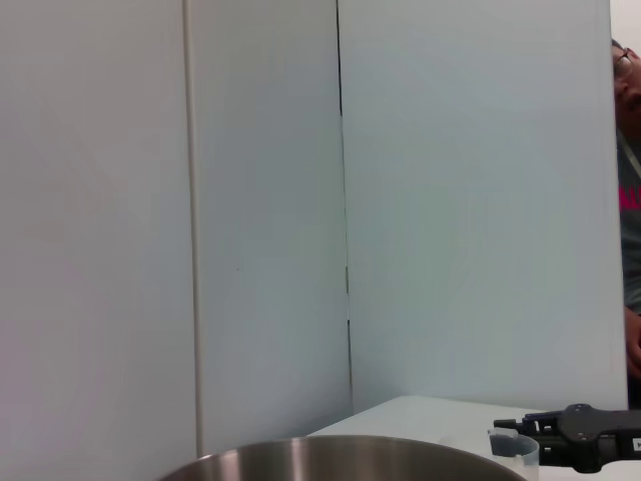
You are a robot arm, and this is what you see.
Question: Less than 200 centimetres from the camera: is that where the point at (241, 267) is? Return a boolean.
Answer: True

Question: camera to the point at (178, 254) distance pls
Answer: 60.1 centimetres.

Question: The point at (325, 231) is how far from the camera?
Answer: 90.0 centimetres.

Question: how far away is the point at (178, 254) from the point at (48, 45)
Answer: 21.7 centimetres.

Question: Is the point at (120, 463) more than 26 centimetres from where the picture was taken? Return a boolean.
Answer: True

Question: What's the camera depth reading for the point at (189, 439)?
Answer: 60.3 centimetres.

Question: In terms of distance to the camera, which is greater: the point at (48, 45) or the point at (591, 245)?
Answer: The point at (591, 245).

